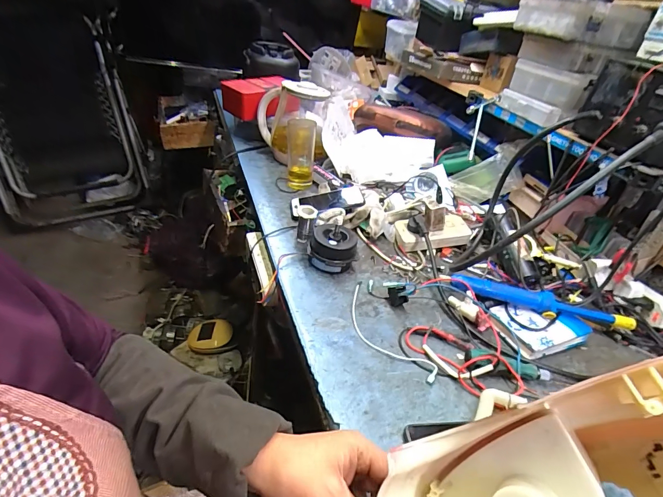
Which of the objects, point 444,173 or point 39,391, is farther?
point 444,173

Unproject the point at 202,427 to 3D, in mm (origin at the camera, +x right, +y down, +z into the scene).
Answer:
(-115, 159, 334)

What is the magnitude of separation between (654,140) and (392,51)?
0.936 metres

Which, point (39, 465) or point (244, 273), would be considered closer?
point (39, 465)

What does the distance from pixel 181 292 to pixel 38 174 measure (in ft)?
3.108

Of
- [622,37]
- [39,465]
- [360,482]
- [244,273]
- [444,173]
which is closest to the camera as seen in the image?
[39,465]

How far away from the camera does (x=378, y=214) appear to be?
763mm

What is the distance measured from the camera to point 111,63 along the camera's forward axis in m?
1.619

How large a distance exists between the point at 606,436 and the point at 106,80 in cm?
202.2

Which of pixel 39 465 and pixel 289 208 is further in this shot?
pixel 289 208

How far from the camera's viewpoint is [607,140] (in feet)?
2.134

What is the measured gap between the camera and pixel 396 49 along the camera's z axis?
1.219 metres

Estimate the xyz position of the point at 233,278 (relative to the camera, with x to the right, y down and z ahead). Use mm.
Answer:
(-392, 122, 1501)

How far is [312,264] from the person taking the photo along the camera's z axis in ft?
2.209

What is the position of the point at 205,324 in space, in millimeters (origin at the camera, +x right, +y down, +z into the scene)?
(-470, 285, 1403)

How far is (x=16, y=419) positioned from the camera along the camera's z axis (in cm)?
21.7

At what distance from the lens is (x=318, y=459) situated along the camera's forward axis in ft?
1.065

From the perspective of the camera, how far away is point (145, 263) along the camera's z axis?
69.56 inches

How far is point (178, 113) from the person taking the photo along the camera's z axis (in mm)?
1511

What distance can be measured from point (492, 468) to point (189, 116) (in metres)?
1.518

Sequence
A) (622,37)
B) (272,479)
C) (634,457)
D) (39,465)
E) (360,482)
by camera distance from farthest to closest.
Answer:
1. (622,37)
2. (634,457)
3. (360,482)
4. (272,479)
5. (39,465)

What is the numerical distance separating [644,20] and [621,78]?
166 mm

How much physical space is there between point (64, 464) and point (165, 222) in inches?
67.80
